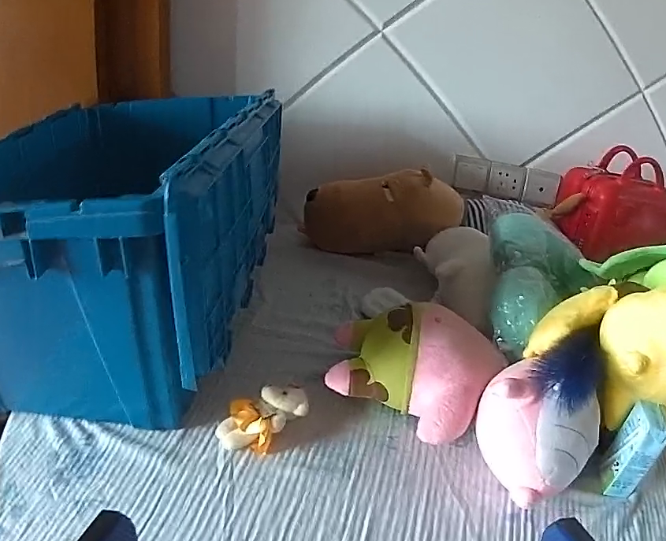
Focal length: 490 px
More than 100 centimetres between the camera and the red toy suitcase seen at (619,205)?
no
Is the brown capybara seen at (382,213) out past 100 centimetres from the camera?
no
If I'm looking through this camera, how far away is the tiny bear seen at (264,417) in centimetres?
51 centimetres or so.
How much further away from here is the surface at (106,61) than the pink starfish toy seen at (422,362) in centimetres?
34 centimetres behind.
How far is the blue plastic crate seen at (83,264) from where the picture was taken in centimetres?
Depth: 39 centimetres.
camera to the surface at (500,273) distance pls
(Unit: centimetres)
61 centimetres from the camera.
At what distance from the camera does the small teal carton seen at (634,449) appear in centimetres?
Somewhere near 42 centimetres.
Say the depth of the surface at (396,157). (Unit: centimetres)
The depth is 104 centimetres.
